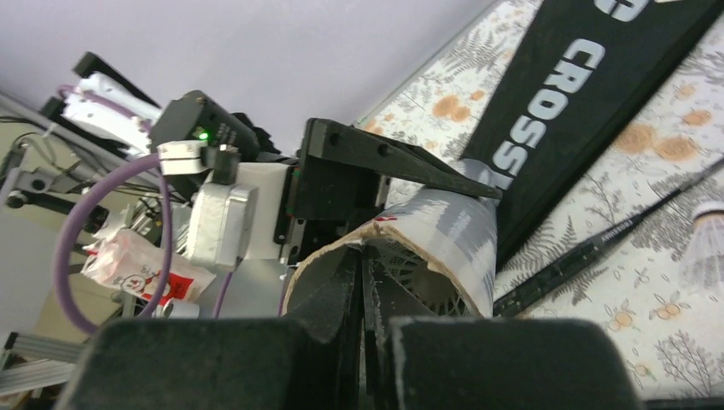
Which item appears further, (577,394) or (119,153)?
(119,153)

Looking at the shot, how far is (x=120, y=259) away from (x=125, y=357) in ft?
2.558

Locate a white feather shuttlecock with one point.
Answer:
[410,269]

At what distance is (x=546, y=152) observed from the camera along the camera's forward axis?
44.4cm

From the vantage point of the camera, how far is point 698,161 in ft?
1.147

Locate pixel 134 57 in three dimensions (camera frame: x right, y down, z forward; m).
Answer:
(-0.394, -0.258, 0.623)

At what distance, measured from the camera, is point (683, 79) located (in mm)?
394

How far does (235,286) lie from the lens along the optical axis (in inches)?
28.96

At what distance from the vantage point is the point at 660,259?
0.331 m

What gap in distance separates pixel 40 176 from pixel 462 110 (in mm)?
812

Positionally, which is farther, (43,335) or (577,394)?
(43,335)

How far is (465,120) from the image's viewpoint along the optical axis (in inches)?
22.21

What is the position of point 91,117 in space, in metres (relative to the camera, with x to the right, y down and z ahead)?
(-0.296, -0.099, 0.395)

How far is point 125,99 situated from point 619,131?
21.73 inches

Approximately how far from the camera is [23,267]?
1.801 m

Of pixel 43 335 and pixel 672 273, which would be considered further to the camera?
pixel 43 335

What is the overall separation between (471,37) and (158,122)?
1.886ft

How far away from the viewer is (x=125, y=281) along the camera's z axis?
2.272ft
